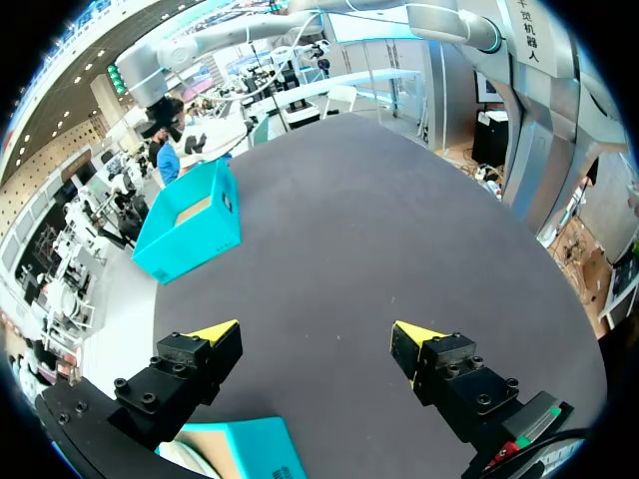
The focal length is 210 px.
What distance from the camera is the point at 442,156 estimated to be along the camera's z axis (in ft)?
5.740

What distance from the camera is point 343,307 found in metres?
0.351

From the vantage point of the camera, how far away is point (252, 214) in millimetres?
587

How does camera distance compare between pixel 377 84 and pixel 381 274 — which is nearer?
pixel 381 274

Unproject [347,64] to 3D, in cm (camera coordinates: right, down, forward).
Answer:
(71.6, -423.1, 357.7)

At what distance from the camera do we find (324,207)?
52.3 centimetres

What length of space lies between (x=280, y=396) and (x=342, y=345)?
0.136 meters

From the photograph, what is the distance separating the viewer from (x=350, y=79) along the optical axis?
1.690 m

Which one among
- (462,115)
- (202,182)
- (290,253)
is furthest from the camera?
(462,115)

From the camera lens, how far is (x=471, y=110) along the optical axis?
1429 millimetres

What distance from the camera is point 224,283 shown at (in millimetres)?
451

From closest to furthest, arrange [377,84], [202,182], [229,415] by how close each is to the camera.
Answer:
[229,415] < [202,182] < [377,84]

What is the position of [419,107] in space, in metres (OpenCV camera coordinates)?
(1.319, -1.770, 2.065)

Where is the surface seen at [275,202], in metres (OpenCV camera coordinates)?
(-0.122, -0.122, 0.592)

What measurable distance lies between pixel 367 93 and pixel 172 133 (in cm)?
459.3

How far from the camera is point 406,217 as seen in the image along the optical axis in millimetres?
435

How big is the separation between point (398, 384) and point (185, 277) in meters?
0.562

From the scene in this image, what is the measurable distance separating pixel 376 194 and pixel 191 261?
1.698 feet

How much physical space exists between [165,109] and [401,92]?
3108 mm

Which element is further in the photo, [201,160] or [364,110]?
[364,110]

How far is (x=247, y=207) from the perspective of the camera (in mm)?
617

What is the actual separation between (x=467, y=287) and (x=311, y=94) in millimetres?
2124

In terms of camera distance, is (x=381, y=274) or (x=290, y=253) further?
(x=290, y=253)
